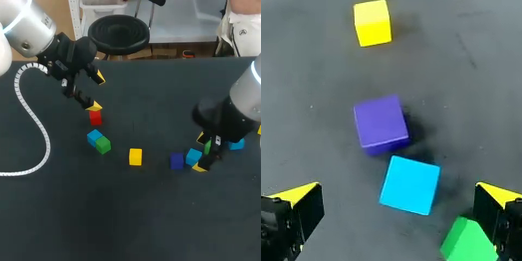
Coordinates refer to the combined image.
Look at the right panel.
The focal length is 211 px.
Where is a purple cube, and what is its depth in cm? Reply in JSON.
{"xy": [379, 123], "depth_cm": 13.1}
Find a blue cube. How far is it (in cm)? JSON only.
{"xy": [411, 184], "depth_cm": 11.6}
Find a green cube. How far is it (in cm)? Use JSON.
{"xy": [467, 245], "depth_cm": 10.1}
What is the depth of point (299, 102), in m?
0.171
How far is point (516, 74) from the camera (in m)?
0.181
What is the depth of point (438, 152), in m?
0.154
